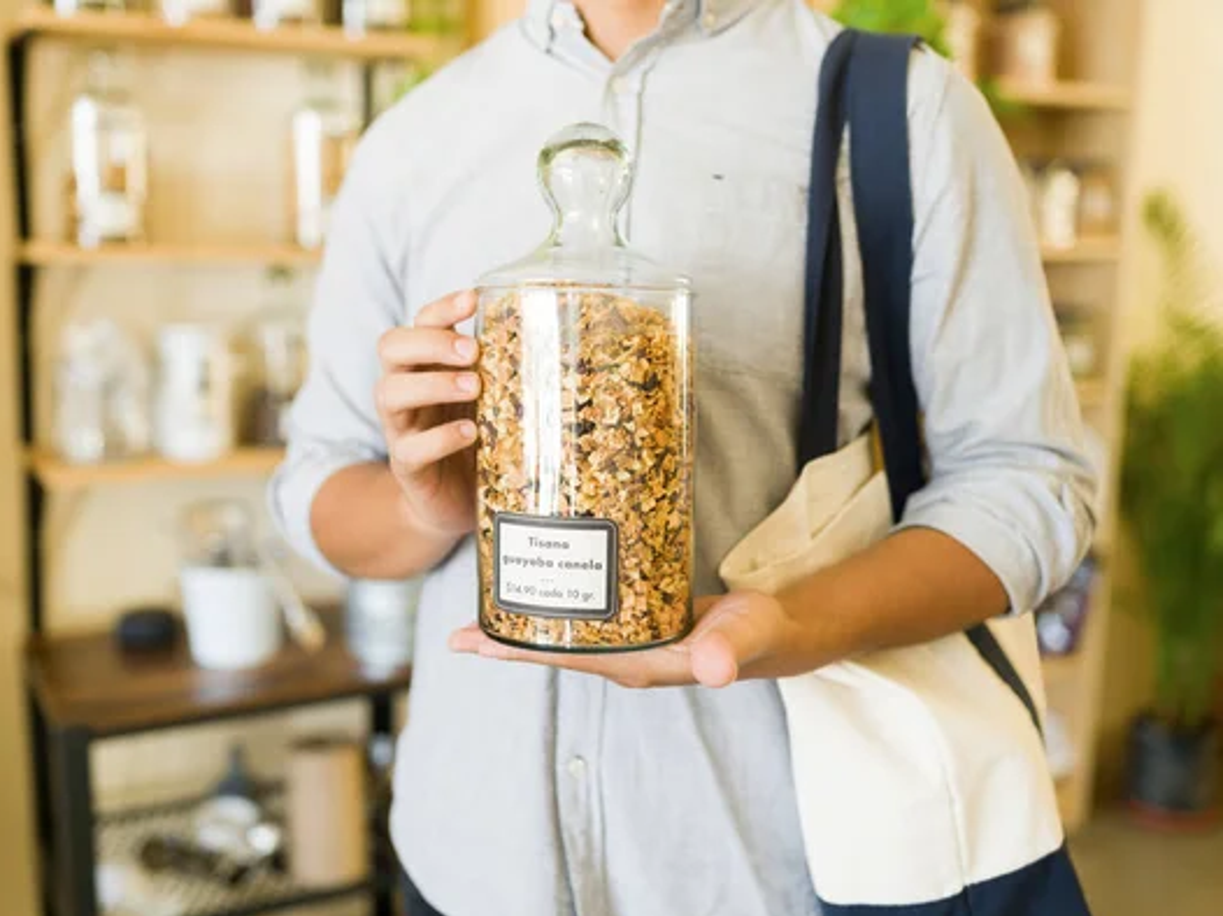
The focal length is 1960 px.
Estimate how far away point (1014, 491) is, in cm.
120.4
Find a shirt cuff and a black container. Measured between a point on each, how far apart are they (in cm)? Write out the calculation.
Shirt cuff: pixel (984, 547), depth ≈ 119.3 cm
Black container: pixel (1173, 770), depth ≈ 343.0 cm
Gap across the image ≈ 98.3 cm
Depth gap = 343.0 - 119.3 = 223.7 cm
Distance = √(gap across the image² + depth gap²) = √(98.3² + 223.7²) = 244.3 cm
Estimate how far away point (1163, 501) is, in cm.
331.5
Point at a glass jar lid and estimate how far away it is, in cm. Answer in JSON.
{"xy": [584, 219], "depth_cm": 113.9}
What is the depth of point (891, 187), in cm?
120.4
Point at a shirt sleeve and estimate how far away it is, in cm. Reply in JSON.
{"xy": [991, 352], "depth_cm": 121.4}
